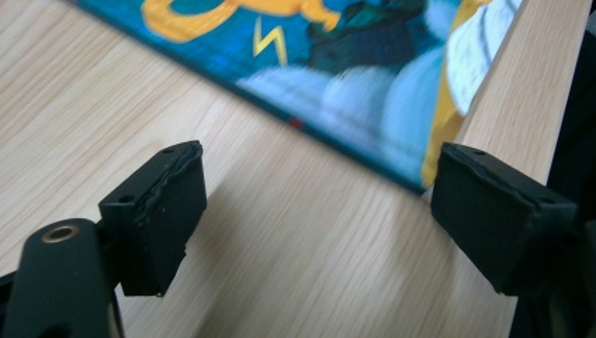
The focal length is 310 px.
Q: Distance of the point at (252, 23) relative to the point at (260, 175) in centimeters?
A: 7.5 cm or so.
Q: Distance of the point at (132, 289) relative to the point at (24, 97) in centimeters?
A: 10.3 cm or so.
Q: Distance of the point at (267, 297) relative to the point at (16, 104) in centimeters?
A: 12.1 cm or so.
